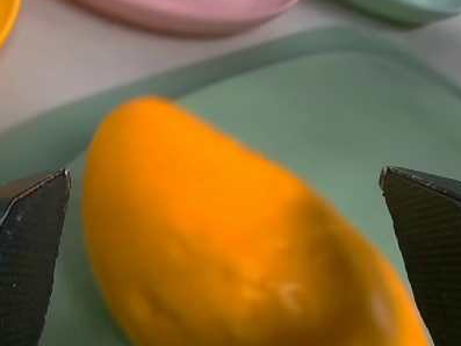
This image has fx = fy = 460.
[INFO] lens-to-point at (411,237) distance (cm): 9.6
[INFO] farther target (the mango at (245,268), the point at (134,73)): point at (134,73)
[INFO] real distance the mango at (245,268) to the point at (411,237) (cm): 3.4
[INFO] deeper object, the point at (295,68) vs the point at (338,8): point at (338,8)
